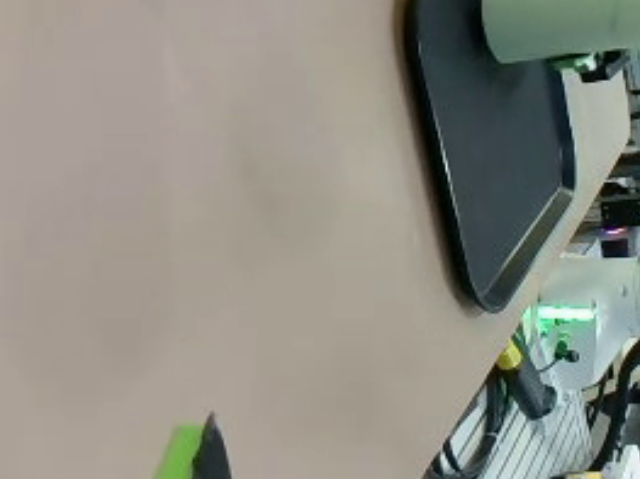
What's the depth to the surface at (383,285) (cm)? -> 52.9 centimetres
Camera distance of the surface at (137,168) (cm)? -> 35.6 centimetres
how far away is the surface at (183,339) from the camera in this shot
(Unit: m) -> 0.375 metres
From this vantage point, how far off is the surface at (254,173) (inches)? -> 16.8 inches
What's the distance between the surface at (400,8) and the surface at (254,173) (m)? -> 0.212 metres
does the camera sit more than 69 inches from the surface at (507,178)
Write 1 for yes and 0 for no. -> 0
